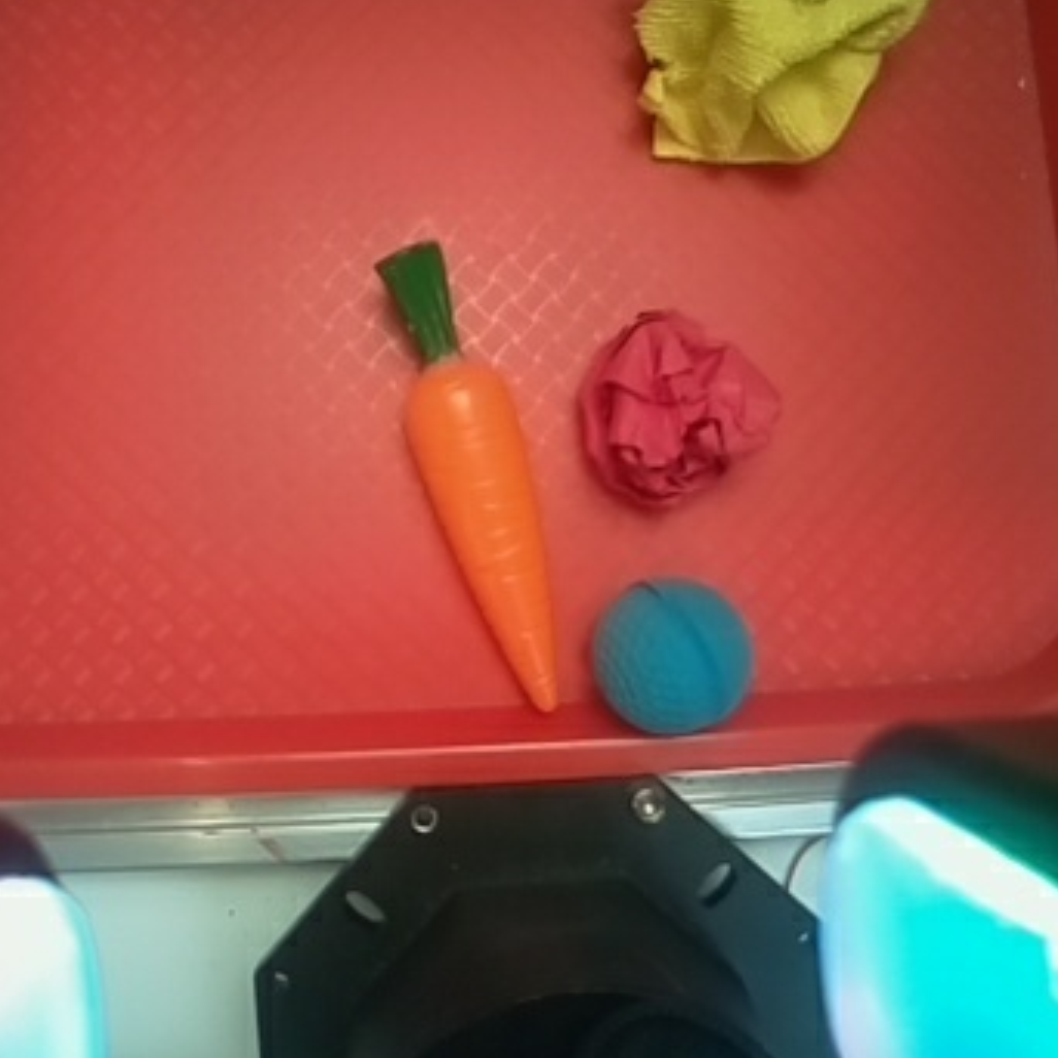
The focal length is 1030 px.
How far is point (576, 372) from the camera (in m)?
0.287
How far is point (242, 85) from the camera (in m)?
0.289
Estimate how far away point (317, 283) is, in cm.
28.6
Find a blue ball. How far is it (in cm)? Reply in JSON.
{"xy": [672, 657], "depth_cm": 25.3}
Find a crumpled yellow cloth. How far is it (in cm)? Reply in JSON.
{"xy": [784, 17], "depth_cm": 24.8}
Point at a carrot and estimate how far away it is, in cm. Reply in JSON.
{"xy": [484, 481], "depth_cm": 26.3}
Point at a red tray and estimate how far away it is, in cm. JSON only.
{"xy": [88, 317], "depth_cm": 28.3}
